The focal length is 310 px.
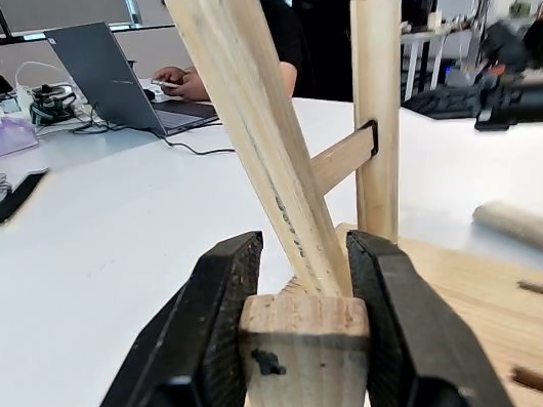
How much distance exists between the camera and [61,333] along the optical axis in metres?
0.28

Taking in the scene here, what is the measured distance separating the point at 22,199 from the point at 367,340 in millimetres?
642

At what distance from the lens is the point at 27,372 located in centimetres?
25.2

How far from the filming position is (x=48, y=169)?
66.0 centimetres

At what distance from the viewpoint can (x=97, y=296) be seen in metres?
0.32

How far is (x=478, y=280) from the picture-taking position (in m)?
0.24

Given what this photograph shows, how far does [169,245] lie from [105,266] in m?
0.07

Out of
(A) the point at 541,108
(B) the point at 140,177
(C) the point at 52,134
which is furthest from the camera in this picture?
(C) the point at 52,134

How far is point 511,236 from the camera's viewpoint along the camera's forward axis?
0.31m

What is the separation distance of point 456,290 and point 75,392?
29.6cm

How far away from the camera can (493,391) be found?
42mm

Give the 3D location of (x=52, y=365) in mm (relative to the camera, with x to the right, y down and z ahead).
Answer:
(-172, 128, 254)

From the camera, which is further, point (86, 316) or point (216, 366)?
point (86, 316)

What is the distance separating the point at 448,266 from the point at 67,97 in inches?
45.47

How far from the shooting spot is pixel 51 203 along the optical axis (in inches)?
20.57

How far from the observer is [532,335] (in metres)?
0.19

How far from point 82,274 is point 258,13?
0.33 m

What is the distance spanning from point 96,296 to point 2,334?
78 mm

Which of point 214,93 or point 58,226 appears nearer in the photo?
point 214,93

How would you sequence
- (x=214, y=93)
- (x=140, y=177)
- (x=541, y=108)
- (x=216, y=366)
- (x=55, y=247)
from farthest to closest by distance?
(x=140, y=177) → (x=55, y=247) → (x=541, y=108) → (x=214, y=93) → (x=216, y=366)

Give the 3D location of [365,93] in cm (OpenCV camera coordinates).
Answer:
(7.9, -9.2, 26.1)

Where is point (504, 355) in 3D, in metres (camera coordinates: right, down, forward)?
(0.147, 0.096, 0.181)

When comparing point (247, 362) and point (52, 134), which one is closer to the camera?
point (247, 362)
